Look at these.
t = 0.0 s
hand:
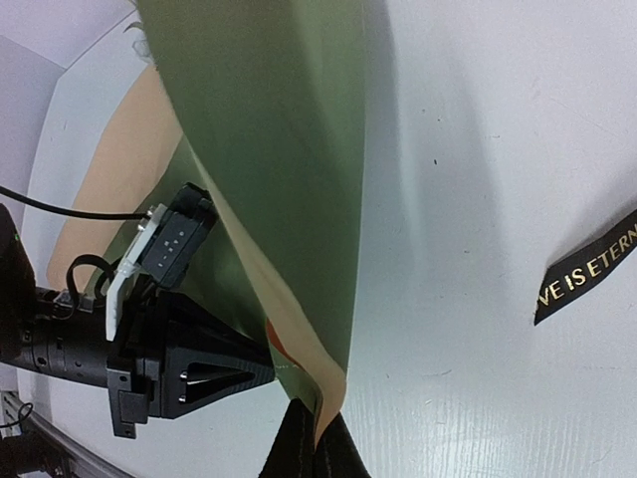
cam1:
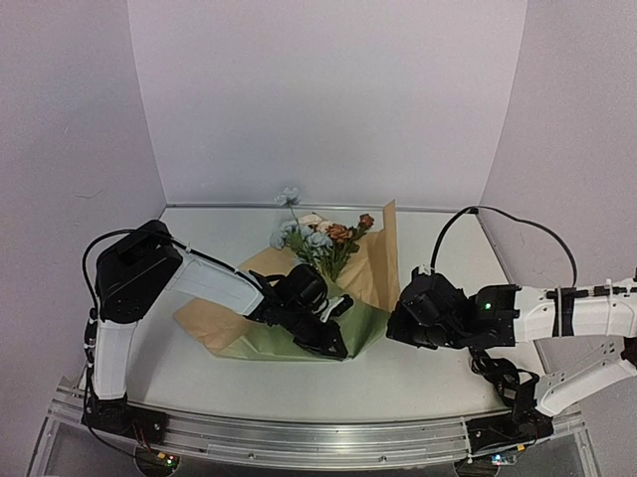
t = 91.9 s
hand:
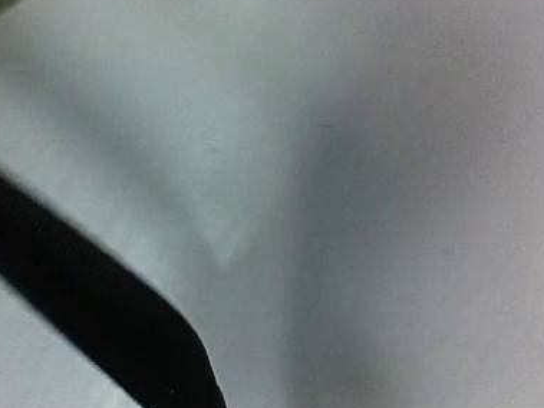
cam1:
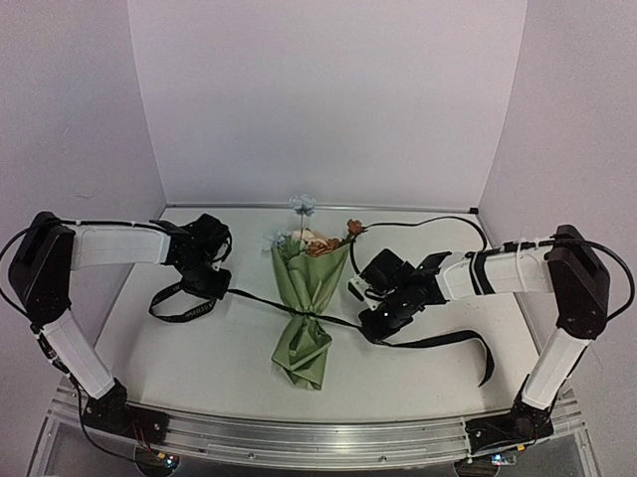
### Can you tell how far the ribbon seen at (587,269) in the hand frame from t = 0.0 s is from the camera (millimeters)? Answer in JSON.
{"estimate_mm": 153}

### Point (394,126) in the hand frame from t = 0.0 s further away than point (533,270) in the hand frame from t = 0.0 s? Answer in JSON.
{"estimate": true}

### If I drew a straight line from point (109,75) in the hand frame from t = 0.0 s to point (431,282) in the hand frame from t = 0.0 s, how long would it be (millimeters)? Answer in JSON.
{"estimate_mm": 547}

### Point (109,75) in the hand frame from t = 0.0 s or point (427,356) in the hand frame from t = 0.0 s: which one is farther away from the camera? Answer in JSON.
{"estimate": "point (109,75) in the hand frame from t = 0.0 s"}

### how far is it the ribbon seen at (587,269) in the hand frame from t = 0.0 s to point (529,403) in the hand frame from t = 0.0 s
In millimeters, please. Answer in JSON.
{"estimate_mm": 86}

